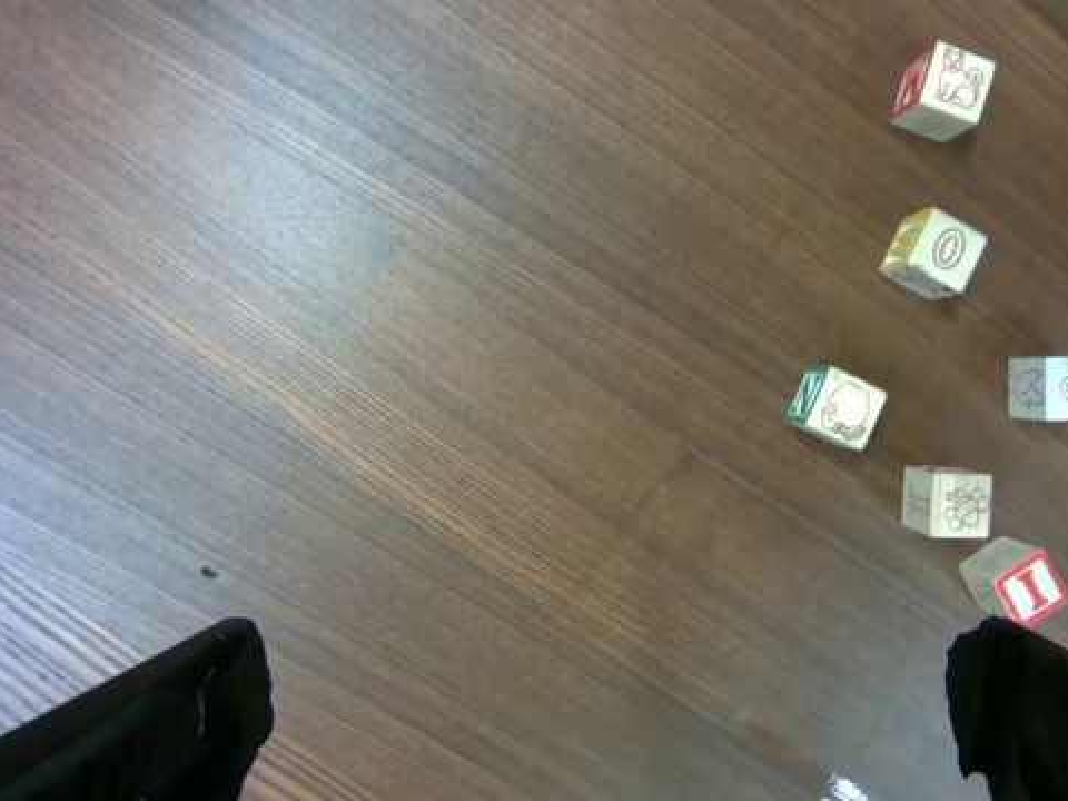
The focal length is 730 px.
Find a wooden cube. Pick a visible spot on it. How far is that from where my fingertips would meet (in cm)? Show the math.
Where the fingertips would meet: pixel (615, 657), depth ≈ 9.5 cm
Wooden cube: pixel (948, 76), depth ≈ 32.9 cm
Ahead = object depth − fingertip depth = 32.9 − 9.5 = 23.4 cm
Right of the fingertips ≈ 15.0 cm
Down from the fingertips ≈ -18.3 cm
Straight-line distance = √(ahead² + right² + down²) = √(23.4² + 15.0² + (-18.3)²) = 33.3 cm
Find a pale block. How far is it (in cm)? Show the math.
Location: (1053, 381)
Opposite edges: (1056, 357), (1056, 421)
Apparent size = 421 − 357 = 64 px
Real size ≈ 3.1 cm
Distance = focal length × real size / apparent size = 730 × 3.1 / 64 = 35.4 cm
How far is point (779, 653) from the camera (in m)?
0.359
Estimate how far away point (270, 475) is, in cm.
32.9
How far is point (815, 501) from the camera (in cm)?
35.9
